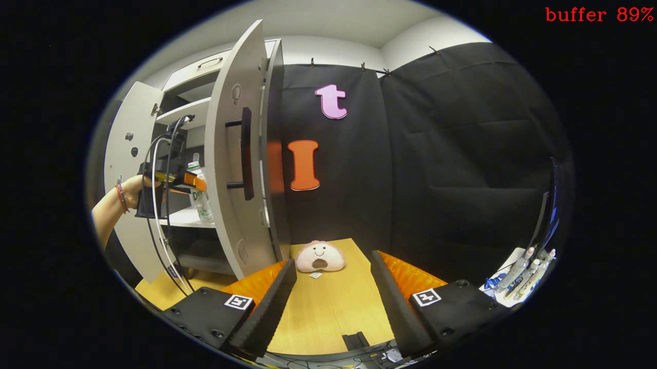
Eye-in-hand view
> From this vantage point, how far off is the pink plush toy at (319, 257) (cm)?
61.4 centimeters
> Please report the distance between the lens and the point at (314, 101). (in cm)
82.2 centimeters
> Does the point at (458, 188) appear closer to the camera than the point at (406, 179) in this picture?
yes
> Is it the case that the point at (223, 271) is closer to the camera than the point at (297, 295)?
yes
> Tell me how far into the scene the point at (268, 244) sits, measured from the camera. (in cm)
40.1 centimeters
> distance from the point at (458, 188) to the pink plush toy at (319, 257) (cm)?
74.5 centimeters
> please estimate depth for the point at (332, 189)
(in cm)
89.9 centimeters
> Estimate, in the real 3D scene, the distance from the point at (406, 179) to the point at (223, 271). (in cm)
103.2 centimeters
